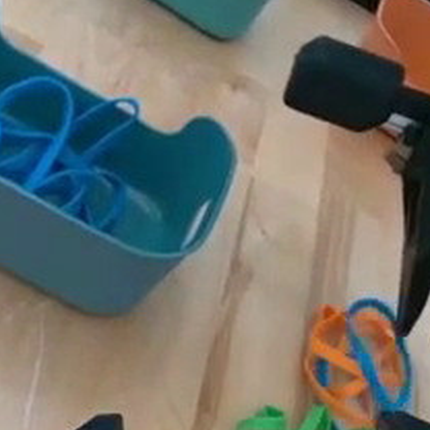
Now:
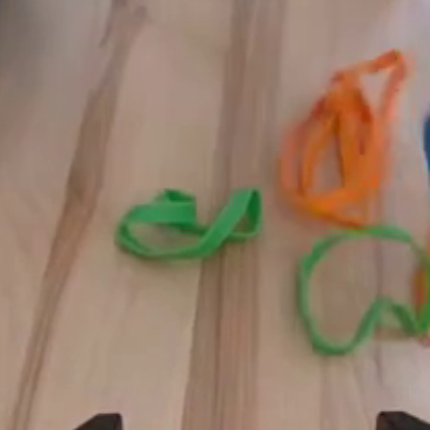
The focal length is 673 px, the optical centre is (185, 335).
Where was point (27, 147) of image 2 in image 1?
[174, 373]
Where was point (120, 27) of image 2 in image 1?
[235, 286]
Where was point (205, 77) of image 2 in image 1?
[291, 321]
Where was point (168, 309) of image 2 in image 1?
out of view
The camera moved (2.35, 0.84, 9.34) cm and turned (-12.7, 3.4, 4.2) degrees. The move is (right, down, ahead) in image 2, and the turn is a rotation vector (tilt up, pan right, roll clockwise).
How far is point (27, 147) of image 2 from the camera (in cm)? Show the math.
Same point in image 1: (174, 373)
Lens distortion: small
With the camera's turn undone = (174, 373) rotated by (12.7, -3.4, -4.2) degrees = (131, 225)
Parallax in x = 131 - 27 = 104 px
Pixels from centre = 131 - 185 = -54 px
Depth = (focal length × move right - pixels from centre × move ahead) / parallax = (673 × 2.35 - (-54) × 9.34) / 104 = (1581.55 - (-504.36)) / 104 = 2085.91 / 104 = 20.1 cm
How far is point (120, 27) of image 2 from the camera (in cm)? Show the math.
Same point in image 1: (235, 286)
Lens distortion: small
With the camera's turn undone = (235, 286) rotated by (12.7, -3.4, -4.2) degrees = (187, 129)
Parallax in y = 129 - 27 = 102 px
Pixels from centre = 129 - 335 = -206 px
Depth = (focal length × move down - pixels from centre × move ahead) / parallax = (673 × 0.84 - (-206) × 9.34) / 102 = (565.32 - (-1924.04)) / 102 = 2489.36 / 102 = 24.4 cm
